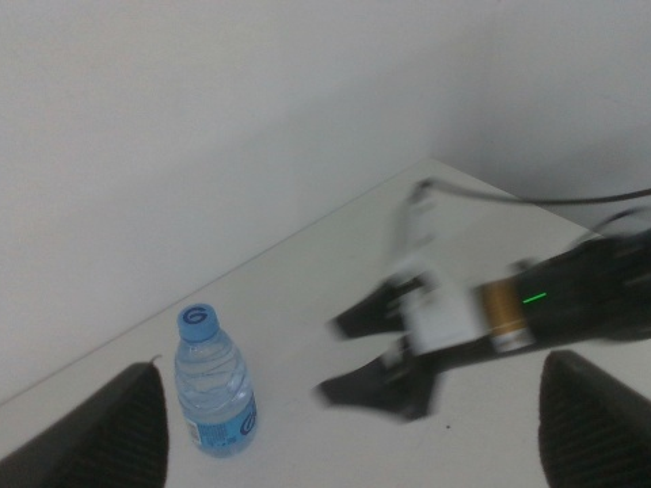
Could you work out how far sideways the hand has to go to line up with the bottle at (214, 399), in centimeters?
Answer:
9.9 centimeters left
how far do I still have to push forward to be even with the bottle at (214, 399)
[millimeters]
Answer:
Around 326 millimeters
